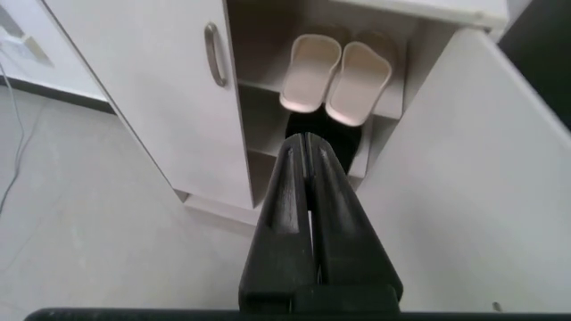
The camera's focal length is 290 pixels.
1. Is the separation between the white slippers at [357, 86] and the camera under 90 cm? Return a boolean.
true
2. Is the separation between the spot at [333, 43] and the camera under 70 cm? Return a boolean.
true
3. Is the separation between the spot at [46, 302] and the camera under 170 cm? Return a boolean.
true
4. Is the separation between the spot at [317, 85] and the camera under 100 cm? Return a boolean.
true
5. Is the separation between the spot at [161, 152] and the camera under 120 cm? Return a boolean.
true
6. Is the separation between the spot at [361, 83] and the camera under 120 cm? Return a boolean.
true
